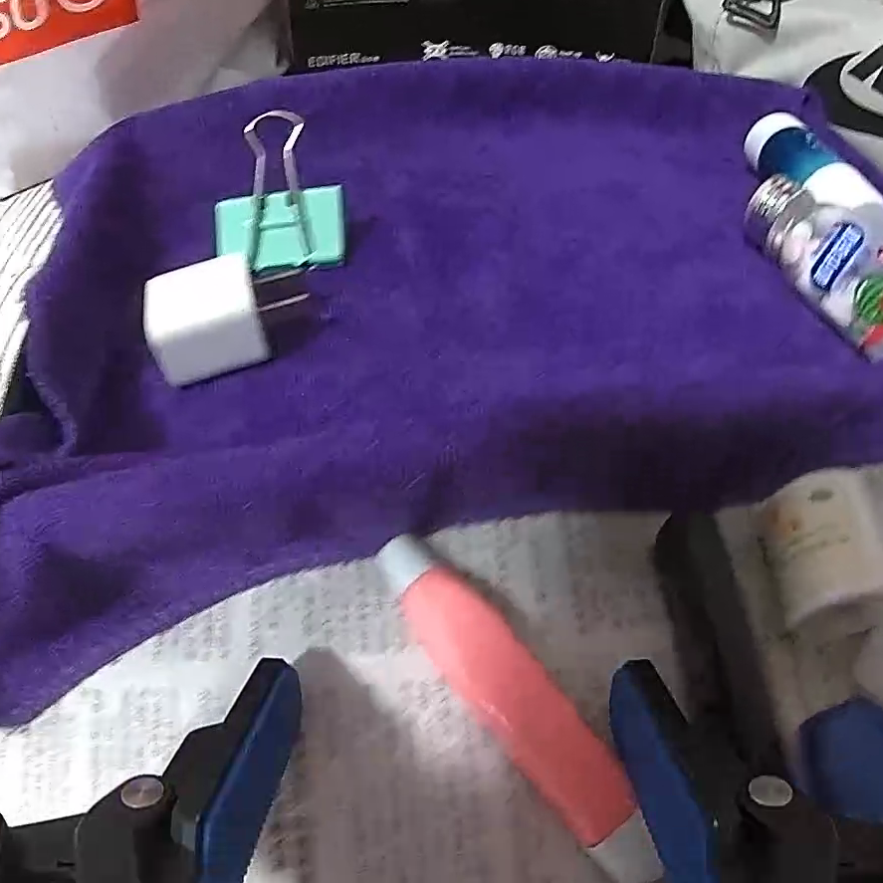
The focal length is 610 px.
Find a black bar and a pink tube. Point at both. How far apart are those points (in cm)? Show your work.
Black bar: pixel (704, 579), depth ≈ 11.6 cm
Pink tube: pixel (516, 701), depth ≈ 11.2 cm
Gap across the image ≈ 4.5 cm
Depth gap = 11.6 - 11.2 = 0.4 cm
Total distance = sqrt(gap across the image^2 + depth gap^2) = sqrt(4.5^2 + 0.4^2) = 4.5 cm
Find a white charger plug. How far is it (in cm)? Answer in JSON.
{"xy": [206, 319], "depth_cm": 13.7}
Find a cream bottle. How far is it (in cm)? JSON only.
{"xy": [822, 561], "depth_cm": 11.2}
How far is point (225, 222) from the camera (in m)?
0.17
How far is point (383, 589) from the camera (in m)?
0.13
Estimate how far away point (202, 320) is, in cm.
13.7
